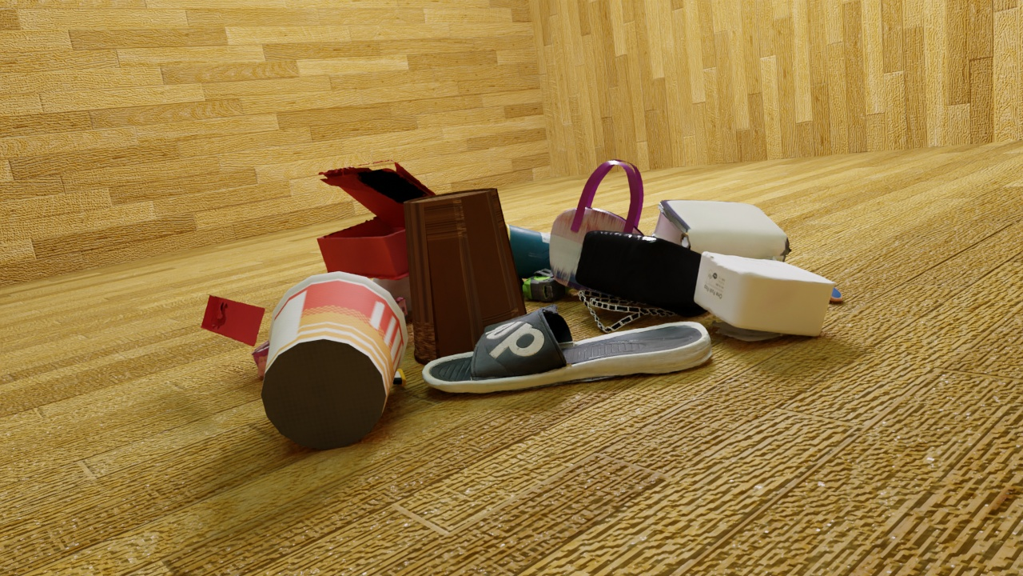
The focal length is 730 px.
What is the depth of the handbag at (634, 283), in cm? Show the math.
Edges: (575, 278), (697, 278)
Actual size ≈ 14.0 cm
Size in pixels = 697 - 575 = 122 px
Depth = focal length * actual size / size in pixels = 730 * 14.0 / 122 = 83.8 cm
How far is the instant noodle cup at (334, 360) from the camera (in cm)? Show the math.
Edges: (335, 272), (334, 448)
Actual size ≈ 14.9 cm
Size in pixels = sqrt((335 - 334)^2 + (448 - 272)^2) = 176 px
Depth = focal length * actual size / size in pixels = 730 * 14.9 / 176 = 61.8 cm
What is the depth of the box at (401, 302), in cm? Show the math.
Edges: (255, 364), (404, 298)
Actual size ≈ 19.6 cm
Size in pixels = sqrt((404 - 255)^2 + (364 - 298)^2) = 163 px
Depth = focal length * actual size / size in pixels = 730 * 19.6 / 163 = 87.8 cm
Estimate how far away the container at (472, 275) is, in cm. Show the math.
Edges: (435, 195), (470, 351)
Actual size ≈ 17.1 cm
Size in pixels = sqrt((470 - 435)^2 + (351 - 195)^2) = 160 px
Depth = focal length * actual size / size in pixels = 730 * 17.1 / 160 = 78.0 cm
